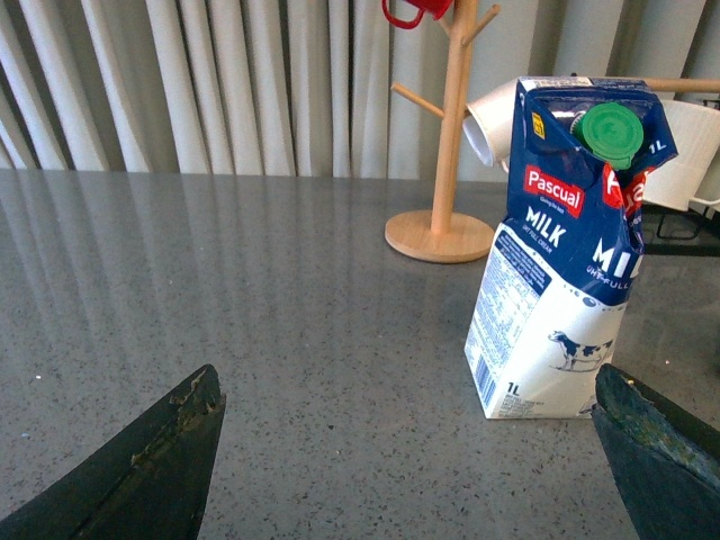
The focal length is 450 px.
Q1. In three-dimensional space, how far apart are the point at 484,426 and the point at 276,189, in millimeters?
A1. 498

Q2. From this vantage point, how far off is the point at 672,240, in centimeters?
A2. 52.4

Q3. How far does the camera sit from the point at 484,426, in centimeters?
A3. 28.6

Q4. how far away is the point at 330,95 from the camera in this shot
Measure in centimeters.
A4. 66.7

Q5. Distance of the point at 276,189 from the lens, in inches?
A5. 26.7

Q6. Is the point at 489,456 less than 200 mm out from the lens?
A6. no

